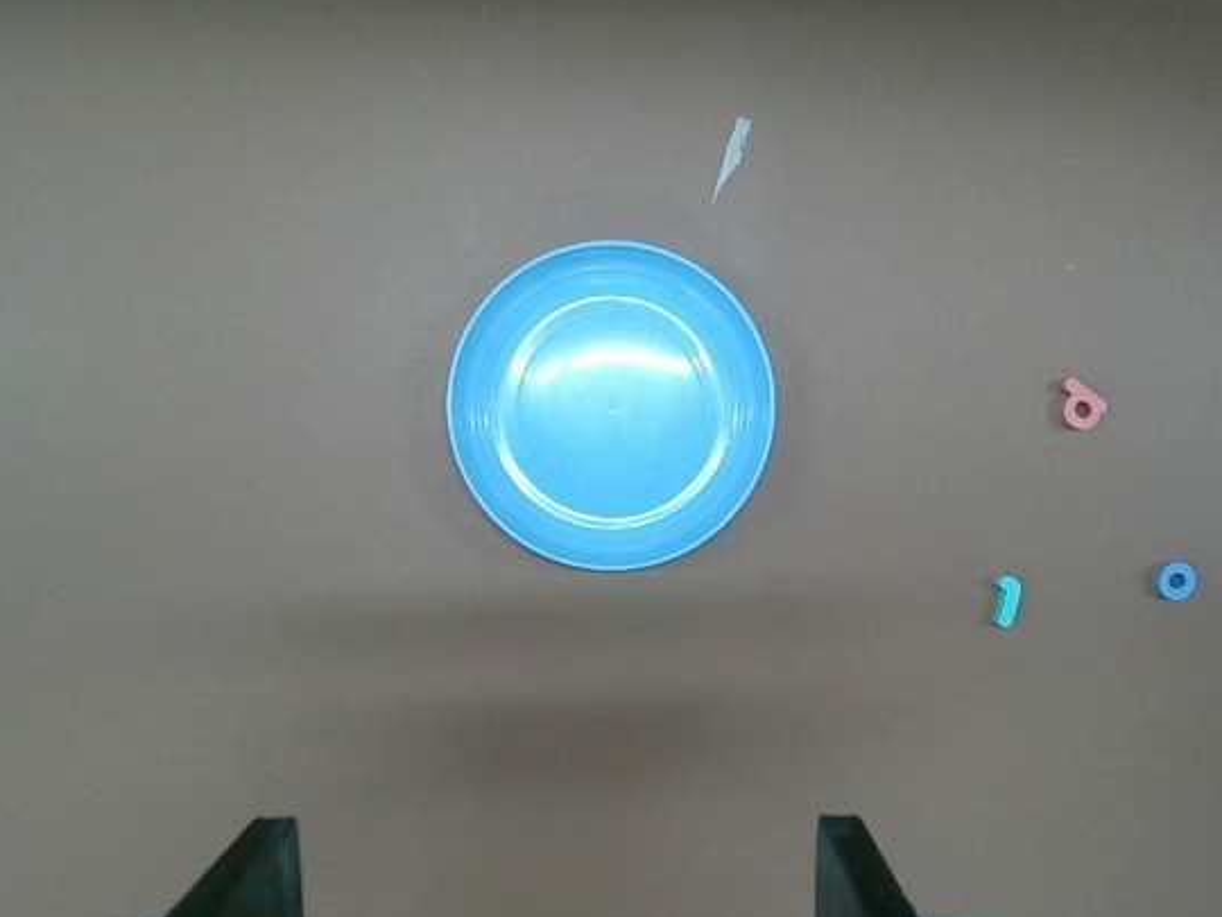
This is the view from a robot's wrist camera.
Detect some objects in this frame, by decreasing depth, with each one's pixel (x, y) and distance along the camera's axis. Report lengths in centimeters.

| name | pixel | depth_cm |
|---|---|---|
| blue letter | [1175, 580] | 57.2 |
| blue letter | [1005, 614] | 56.6 |
| pink letter | [1082, 408] | 56.2 |
| blue plate | [612, 404] | 54.7 |

